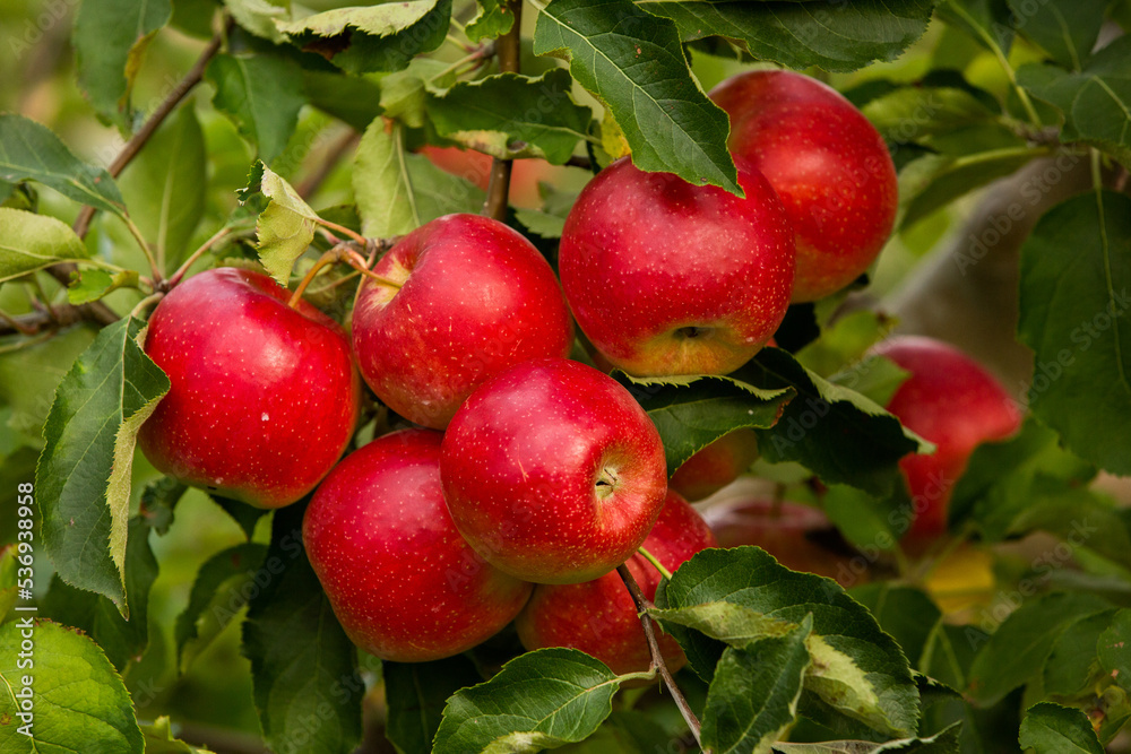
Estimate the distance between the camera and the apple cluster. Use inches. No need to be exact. 16 inches.
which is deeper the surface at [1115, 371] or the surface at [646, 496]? The surface at [1115, 371].
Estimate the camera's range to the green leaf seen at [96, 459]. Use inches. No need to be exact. 17 inches.
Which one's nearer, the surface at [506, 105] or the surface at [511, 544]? The surface at [511, 544].
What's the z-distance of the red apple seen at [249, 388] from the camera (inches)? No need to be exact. 17 inches.
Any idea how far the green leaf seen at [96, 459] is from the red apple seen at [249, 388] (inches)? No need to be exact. 2 inches.
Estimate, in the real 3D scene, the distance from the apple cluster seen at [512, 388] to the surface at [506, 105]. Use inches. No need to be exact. 4 inches.
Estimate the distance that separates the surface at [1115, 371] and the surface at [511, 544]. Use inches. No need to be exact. 11 inches.
